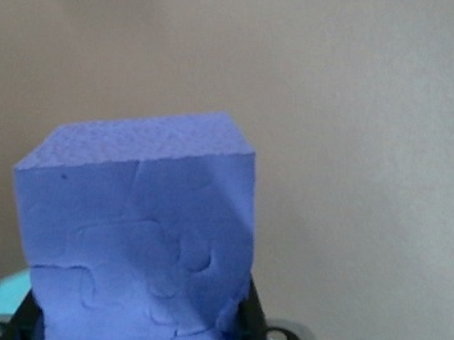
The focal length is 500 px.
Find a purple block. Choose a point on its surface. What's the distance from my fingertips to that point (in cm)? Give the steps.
Where the fingertips would meet: pixel (147, 308), depth ≈ 16.4 cm
Purple block: pixel (136, 208), depth ≈ 12.1 cm
Ahead = object depth - fingertip depth = 12.1 - 16.4 = -4.3 cm
Right of the fingertips ≈ 0.0 cm
Down from the fingertips ≈ -4.1 cm
Total distance = √(ahead² + right² + down²) = √((-4.3)² + 0.0² + (-4.1)²) = 5.9 cm
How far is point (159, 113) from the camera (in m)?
0.376
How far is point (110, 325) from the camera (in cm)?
12.6
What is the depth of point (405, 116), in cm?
34.3
